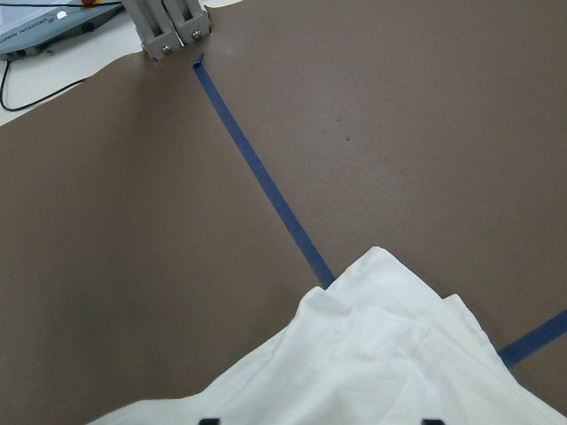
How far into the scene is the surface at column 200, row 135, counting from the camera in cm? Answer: 35.8
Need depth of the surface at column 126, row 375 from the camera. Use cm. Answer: 27.4
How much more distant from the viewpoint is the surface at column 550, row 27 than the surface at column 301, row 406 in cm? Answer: 10.6
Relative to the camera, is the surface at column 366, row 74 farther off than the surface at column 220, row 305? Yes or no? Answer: Yes.
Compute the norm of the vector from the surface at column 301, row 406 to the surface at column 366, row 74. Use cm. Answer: 26.7
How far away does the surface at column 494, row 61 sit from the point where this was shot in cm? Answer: 33.5
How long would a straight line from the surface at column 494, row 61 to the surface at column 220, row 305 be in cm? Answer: 29.2
